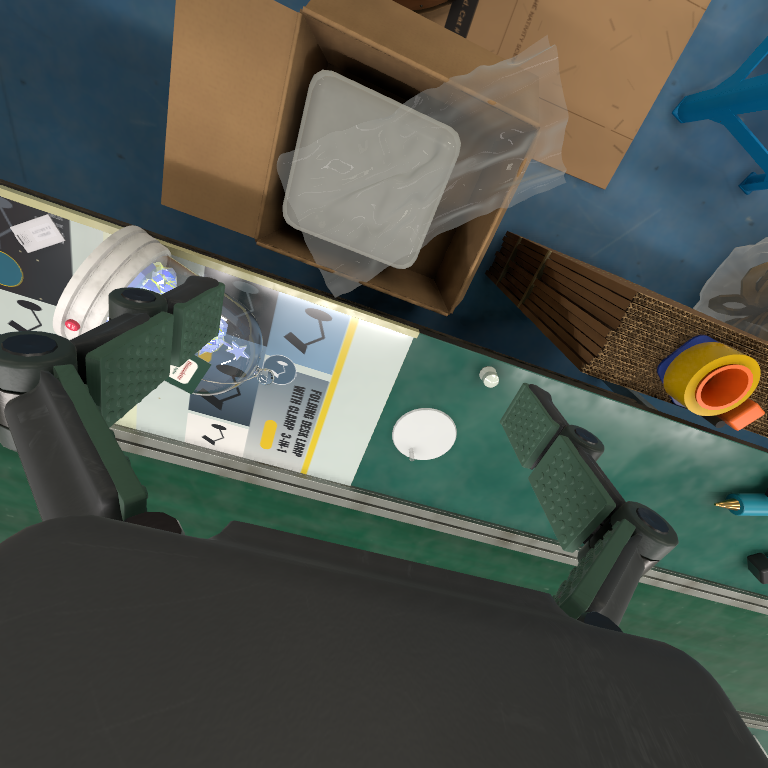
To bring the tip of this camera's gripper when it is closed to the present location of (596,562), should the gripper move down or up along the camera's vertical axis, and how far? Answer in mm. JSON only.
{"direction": "down", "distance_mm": 54}

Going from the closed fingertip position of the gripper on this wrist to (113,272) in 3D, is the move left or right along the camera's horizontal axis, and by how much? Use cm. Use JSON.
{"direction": "left", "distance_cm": 26.5}

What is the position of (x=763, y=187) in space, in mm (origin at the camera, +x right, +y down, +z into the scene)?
(1059, -548, 1036)

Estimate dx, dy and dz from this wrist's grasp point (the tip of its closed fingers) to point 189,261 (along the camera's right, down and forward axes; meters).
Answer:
(-0.251, -0.149, 0.316)

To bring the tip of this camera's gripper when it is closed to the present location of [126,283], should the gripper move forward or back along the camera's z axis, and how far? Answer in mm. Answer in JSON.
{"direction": "forward", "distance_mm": 205}

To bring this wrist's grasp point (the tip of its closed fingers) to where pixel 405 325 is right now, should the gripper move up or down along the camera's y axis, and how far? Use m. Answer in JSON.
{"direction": "up", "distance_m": 0.073}

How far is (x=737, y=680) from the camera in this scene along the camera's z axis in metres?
1.034

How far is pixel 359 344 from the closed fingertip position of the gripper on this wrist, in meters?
0.377

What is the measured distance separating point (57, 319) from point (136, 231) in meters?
0.121

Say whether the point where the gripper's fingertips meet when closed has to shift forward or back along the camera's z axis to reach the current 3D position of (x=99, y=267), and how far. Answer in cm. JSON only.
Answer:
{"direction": "forward", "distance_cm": 19.3}

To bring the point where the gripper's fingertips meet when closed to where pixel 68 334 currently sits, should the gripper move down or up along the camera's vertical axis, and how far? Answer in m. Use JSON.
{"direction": "up", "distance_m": 0.040}

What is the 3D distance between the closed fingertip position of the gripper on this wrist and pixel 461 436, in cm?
48.4

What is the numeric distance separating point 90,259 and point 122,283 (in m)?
0.032

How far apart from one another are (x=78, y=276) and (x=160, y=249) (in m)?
0.086

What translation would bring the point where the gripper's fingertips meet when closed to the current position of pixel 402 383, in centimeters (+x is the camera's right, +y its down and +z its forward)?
(3.3, 1.1, 40.5)

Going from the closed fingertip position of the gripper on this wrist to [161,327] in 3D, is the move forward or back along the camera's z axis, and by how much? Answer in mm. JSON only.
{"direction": "back", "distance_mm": 57}

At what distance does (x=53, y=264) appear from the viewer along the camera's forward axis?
490 millimetres

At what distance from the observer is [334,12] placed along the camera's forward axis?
0.537m

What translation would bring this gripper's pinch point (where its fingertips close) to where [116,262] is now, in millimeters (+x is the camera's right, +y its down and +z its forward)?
(-263, -110, 201)

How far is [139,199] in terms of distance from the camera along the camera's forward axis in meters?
1.127
